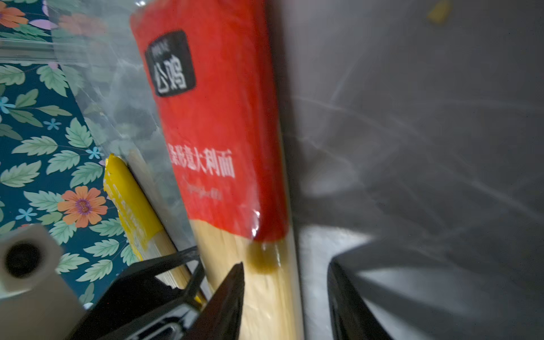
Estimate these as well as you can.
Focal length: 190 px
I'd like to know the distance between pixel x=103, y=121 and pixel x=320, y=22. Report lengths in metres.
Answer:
roughly 0.443 meters
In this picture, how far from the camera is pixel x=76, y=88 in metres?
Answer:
roughly 0.415 meters
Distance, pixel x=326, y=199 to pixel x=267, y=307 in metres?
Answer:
roughly 0.068 meters
